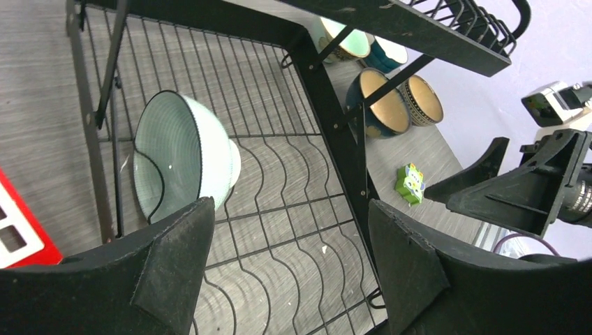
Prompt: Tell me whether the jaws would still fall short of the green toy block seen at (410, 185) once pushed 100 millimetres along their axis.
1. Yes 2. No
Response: 1. Yes

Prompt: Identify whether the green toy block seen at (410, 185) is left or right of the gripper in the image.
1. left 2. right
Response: 2. right

